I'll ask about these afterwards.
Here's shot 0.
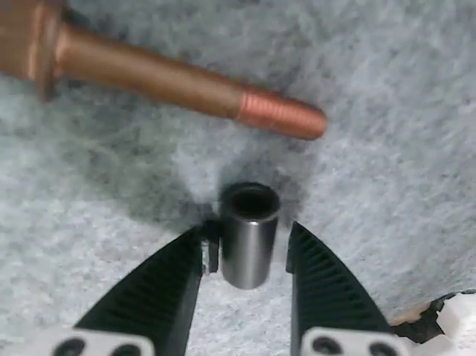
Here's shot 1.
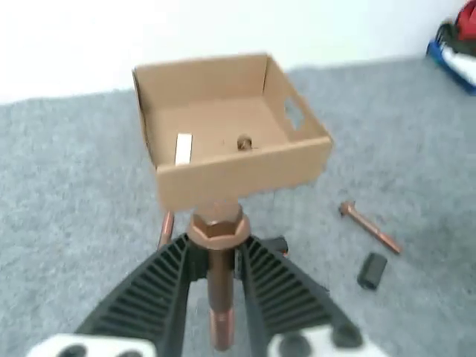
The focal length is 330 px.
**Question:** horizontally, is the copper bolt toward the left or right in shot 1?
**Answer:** right

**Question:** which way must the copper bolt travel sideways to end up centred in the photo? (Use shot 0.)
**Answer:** right

